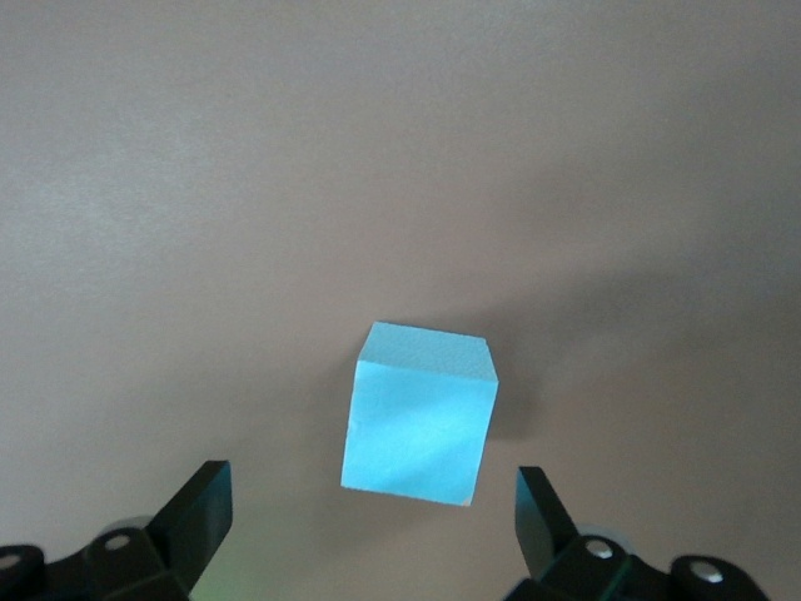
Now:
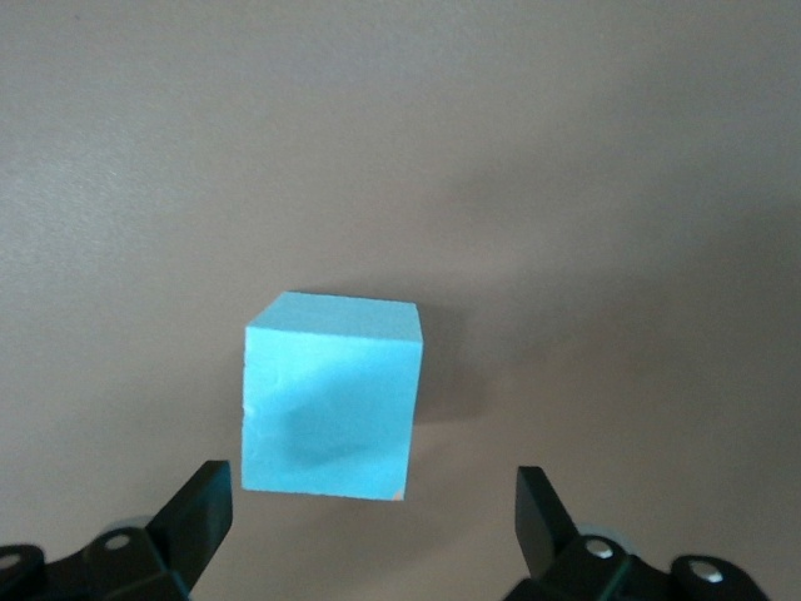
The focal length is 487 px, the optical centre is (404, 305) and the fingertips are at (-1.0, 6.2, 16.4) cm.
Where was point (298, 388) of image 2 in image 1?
[393, 411]
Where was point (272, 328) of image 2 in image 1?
[377, 362]
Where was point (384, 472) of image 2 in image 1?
[457, 483]
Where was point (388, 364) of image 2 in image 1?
[467, 398]
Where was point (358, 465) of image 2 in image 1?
[436, 475]
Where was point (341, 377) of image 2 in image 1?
[429, 405]
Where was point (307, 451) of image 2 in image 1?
[396, 461]
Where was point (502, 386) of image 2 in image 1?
[562, 403]
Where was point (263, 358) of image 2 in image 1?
[368, 385]
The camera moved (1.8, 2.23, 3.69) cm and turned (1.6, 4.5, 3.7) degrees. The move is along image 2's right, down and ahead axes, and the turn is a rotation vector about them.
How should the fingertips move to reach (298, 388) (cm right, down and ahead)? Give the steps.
Same point in image 1: (393, 411)
Lens distortion: small
Corrected for the turn = (393, 411) rotated by (-1.6, -4.5, -3.7) degrees = (362, 428)
Disparity in x = 362 - 298 = 64 px
Pixels from centre = 362 - 404 = -42 px
Depth = (focal length · move right - pixels from centre · move ahead) / disparity = (487 · 1.8 - (-42) · 3.69) / 64 = (876.6 - (-154.98)) / 64 = 1031.58 / 64 = 16.1 cm
Right of the camera = (x - centre x) · depth / focal length = (298 - 404) · 16.1 / 487 = -3.5 cm
Down from the camera = (y - centre y) · depth / focal length = (388 - 305) · 16.1 / 487 = 2.7 cm
Offset = (right, down, depth) - fingertips = (-3.5, 2.7, 16.1) - (-1.0, 6.2, 16.4) = (-2.5, -3.5, -0.3) cm
If I closed now, would that point be between the fingertips? no
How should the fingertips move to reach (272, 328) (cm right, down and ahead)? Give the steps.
Same point in image 1: (377, 362)
Lens distortion: small
Corrected for the turn = (377, 362) rotated by (-1.6, -4.5, -3.7) degrees = (342, 379)
Disparity in x = 342 - 272 = 70 px
Pixels from centre = 342 - 404 = -62 px
Depth = (focal length · move right - pixels from centre · move ahead) / disparity = (487 · 1.8 - (-62) · 3.69) / 70 = (876.6 - (-228.78)) / 70 = 1105.38 / 70 = 15.8 cm
Right of the camera = (x - centre x) · depth / focal length = (272 - 404) · 15.8 / 487 = -4.3 cm
Down from the camera = (y - centre y) · depth / focal length = (328 - 305) · 15.8 / 487 = 0.7 cm
Offset = (right, down, depth) - fingertips = (-4.3, 0.7, 15.8) - (-1.0, 6.2, 16.4) = (-3.3, -5.5, -0.6) cm
If I closed now, would that point be between the fingertips? no
